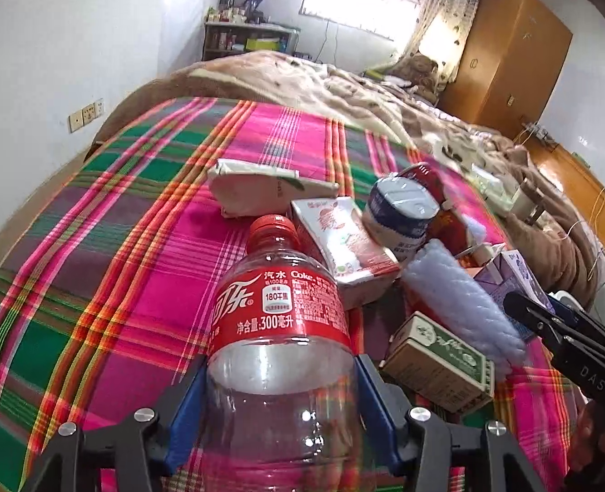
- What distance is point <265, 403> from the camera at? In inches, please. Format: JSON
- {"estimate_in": 3.0}
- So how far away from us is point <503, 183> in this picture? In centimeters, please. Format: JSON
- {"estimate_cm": 77.1}
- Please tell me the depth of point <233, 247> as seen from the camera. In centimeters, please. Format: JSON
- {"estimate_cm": 18.7}
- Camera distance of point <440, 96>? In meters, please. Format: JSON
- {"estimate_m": 2.188}
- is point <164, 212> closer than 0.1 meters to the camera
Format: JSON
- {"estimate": false}
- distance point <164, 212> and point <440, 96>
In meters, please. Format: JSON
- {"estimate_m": 2.857}
